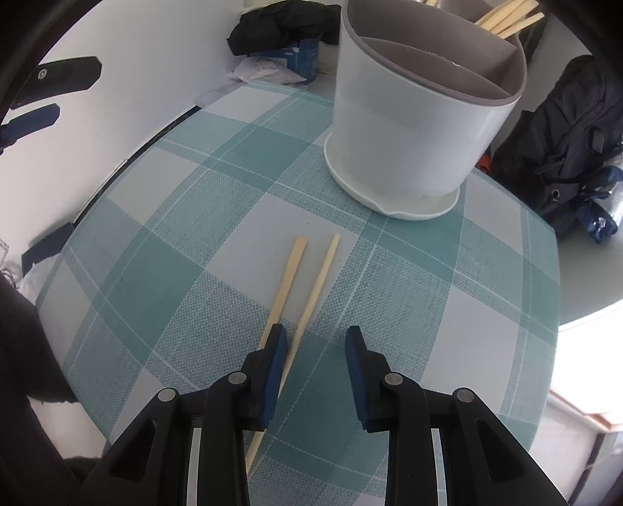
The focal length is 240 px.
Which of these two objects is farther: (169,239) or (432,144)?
(169,239)

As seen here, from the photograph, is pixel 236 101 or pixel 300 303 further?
pixel 236 101

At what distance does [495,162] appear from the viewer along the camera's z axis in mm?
338

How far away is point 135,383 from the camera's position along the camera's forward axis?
10.2cm

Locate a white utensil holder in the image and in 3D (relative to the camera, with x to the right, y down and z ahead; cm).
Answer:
(421, 116), at (4.8, -7.1, 8.7)

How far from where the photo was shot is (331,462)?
0.321 feet

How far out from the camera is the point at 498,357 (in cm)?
12.6

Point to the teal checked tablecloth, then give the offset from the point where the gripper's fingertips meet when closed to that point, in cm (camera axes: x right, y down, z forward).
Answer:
(163, 249), offset (-10.7, -5.1, 1.0)

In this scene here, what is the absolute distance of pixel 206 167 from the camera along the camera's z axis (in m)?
0.171

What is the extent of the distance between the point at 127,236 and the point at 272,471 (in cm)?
18.7

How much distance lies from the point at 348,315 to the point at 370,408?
0.239 ft

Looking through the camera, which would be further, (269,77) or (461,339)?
(269,77)

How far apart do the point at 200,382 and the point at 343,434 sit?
8.3 cm

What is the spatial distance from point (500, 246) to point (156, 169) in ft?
1.035

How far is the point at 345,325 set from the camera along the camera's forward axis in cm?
13.1

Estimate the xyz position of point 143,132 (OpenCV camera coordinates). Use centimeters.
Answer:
(-68.8, -54.0, 64.0)

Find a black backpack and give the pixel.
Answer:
(568, 136)

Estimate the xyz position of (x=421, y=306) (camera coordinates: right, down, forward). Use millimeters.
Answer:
(64, 23, 139)

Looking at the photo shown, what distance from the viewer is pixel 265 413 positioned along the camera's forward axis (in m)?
0.063

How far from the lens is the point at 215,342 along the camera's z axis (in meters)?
0.120
